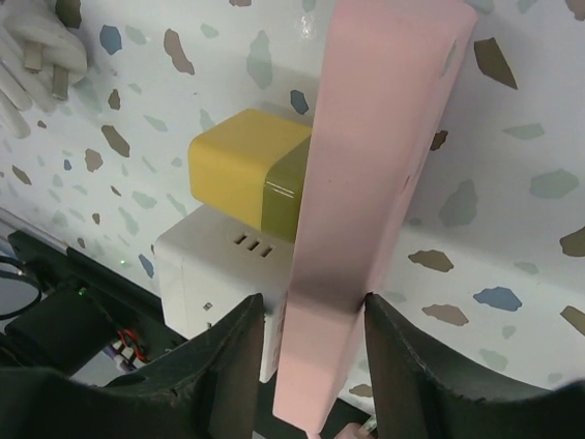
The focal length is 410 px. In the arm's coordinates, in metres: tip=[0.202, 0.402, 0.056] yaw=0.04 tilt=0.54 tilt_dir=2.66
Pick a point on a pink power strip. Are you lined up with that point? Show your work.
Pink power strip: at (395, 54)
Spot straight below the gripper: (315, 303)
Gap right in the picture: about 0.023 m
Gap up in the picture: about 0.085 m
Picture right, in the arm's axes = (cos(yaw), sin(yaw)) = (cos(0.04), sin(0.04)) = (0.999, 0.040)
Picture up, in the arm's axes = (-sin(yaw), cos(yaw)) = (-0.040, 0.999)
Move = gap right * picture right + gap up * picture up = 0.023 * (0.999, 0.040) + 0.085 * (-0.040, 0.999) = (0.020, 0.086) m
Goal = tip + move = (0.202, 0.402) + (0.020, 0.086) = (0.222, 0.488) m
Distance to move = sqrt(0.020^2 + 0.086^2) = 0.088 m
Lined up (within 0.02 m)? 0.088 >= 0.02, so no
